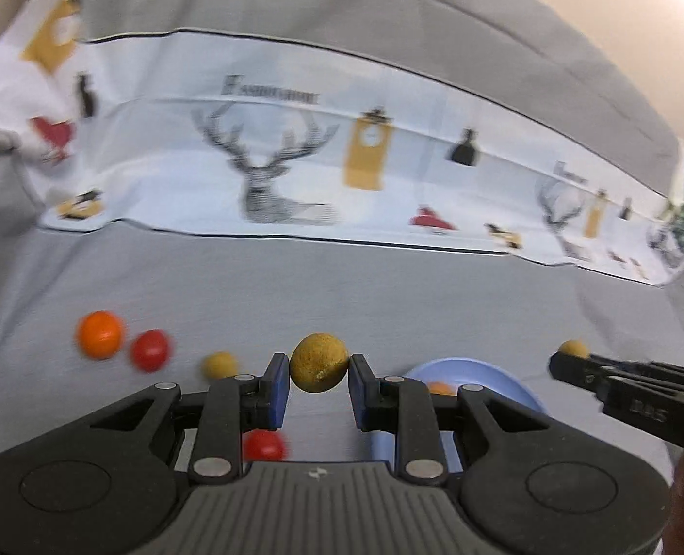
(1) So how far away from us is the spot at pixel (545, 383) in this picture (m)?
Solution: 0.365 m
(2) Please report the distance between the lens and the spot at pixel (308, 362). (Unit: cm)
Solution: 15.4 cm
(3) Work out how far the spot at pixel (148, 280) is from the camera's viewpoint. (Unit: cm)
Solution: 30.0 cm
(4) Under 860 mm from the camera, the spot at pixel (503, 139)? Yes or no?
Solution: yes
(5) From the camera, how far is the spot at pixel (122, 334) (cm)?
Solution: 23.8 cm
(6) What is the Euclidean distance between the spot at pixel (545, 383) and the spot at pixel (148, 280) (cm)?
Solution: 44.1 cm
